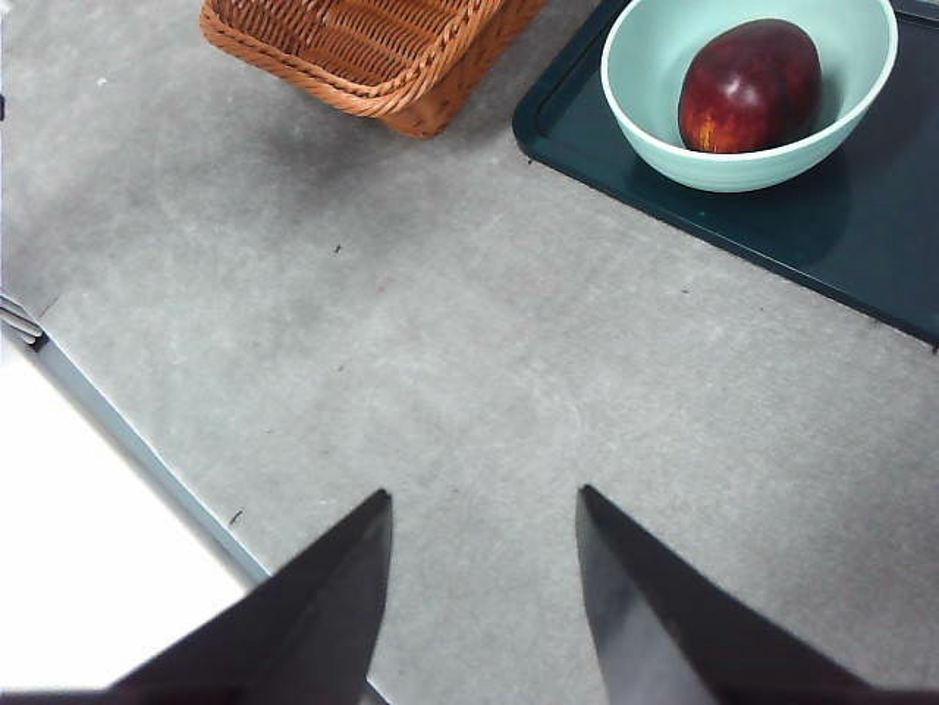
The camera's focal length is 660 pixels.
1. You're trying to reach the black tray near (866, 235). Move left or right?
right
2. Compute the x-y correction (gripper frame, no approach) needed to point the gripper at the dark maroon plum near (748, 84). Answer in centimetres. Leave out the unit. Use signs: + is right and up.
(11.4, 7.5)
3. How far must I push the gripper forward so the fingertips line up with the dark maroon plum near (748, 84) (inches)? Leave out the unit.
7.9
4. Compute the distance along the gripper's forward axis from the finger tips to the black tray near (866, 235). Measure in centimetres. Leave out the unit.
19.2
